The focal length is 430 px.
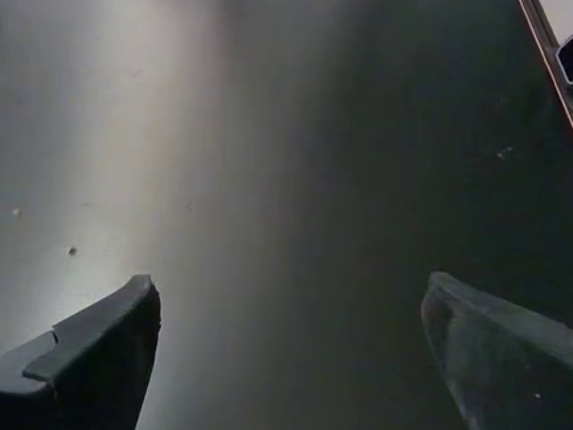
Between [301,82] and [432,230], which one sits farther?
[301,82]

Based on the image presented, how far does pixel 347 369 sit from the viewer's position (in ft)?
0.84

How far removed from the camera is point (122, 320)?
0.08 meters

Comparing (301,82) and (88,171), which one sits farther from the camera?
(301,82)

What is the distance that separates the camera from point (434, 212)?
0.32 m

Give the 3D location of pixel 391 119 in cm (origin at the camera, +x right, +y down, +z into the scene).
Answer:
(8.3, -7.6, 35.4)

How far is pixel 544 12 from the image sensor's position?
1.526 ft

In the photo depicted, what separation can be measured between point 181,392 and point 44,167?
0.561 ft

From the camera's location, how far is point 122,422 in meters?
0.08

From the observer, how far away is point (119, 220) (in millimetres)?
267

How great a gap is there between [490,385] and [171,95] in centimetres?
29.5

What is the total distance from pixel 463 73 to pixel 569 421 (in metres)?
0.39

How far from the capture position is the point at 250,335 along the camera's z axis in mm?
253

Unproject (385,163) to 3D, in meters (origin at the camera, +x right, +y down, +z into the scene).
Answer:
(0.074, -0.039, 0.332)

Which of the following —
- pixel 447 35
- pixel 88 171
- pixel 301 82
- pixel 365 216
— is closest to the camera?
pixel 88 171

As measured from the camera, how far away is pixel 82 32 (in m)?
0.33

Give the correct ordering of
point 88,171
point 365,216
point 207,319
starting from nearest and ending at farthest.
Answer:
point 207,319 < point 88,171 < point 365,216

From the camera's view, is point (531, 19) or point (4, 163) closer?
point (4, 163)

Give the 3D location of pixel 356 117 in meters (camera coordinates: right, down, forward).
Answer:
(0.055, -0.078, 0.348)

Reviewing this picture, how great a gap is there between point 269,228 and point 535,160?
0.23 meters

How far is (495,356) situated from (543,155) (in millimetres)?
345

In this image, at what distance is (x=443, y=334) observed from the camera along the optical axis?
0.10 meters

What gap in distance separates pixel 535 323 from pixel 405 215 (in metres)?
0.24
